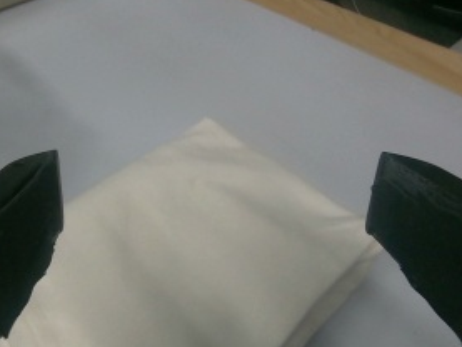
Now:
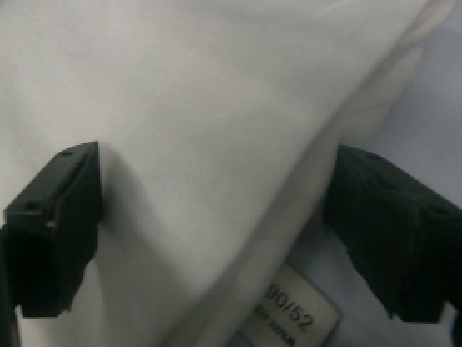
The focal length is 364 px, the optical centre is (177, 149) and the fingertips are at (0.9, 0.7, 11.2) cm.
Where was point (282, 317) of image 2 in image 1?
out of view
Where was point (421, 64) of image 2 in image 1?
[370, 268]
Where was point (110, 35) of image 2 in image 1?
[194, 208]
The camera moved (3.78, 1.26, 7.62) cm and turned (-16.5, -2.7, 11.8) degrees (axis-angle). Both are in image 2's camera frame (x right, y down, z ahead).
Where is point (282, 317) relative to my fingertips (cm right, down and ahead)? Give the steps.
In image 1: out of view, so can't triangulate
Depth by eye ≈ 9.5 cm
Right of the camera = (x - centre x) * depth / focal length = (282 - 177) * 9.5 / 364 = 2.7 cm
Down from the camera = (y - centre y) * depth / focal length = (317 - 149) * 9.5 / 364 = 4.4 cm
From the fingertips = (right, down, depth) - fingertips = (2.7, 4.4, 9.5) - (0.9, 0.7, 11.2) = (1.8, 3.7, -1.7) cm
Between the fingers? no
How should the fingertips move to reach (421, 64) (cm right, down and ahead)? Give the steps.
In image 1: (370, 268)
Lens distortion: small
Corrected for the turn = (370, 268) rotated by (16.5, 2.7, -11.8) degrees = (395, 119)
Parallax in y = 119 - 64 = 55 px
Pixels from centre = 119 - 149 = -30 px
Depth = (focal length * move down - pixels from centre * move ahead) / parallax = (364 * 1.26 - (-30) * 7.62) / 55 = (458.64 - (-228.6)) / 55 = 687.24 / 55 = 12.5 cm
Right of the camera = (x - centre x) * depth / focal length = (421 - 177) * 12.5 / 364 = 8.4 cm
Down from the camera = (y - centre y) * depth / focal length = (64 - 149) * 12.5 / 364 = -2.9 cm
From the fingertips = (right, down, depth) - fingertips = (8.4, -2.9, 12.5) - (0.9, 0.7, 11.2) = (7.5, -3.6, 1.3) cm
Between the fingers? no
